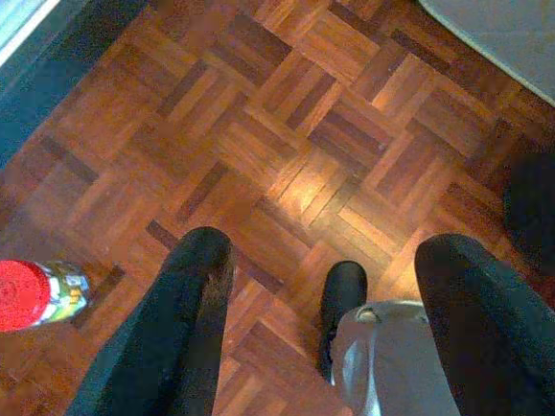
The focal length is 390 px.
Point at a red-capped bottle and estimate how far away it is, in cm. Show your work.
Location: (37, 292)
Edges: (39, 264), (39, 324)
Size in the image = 324 − 264 = 60 px
True size ≈ 8.7 cm
Distance = focal length × true size ÷ size in the image = 390 × 8.7 ÷ 60 = 56.5 cm
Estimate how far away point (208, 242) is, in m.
0.093
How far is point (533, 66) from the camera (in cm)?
64.6
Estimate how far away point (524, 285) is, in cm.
7.4
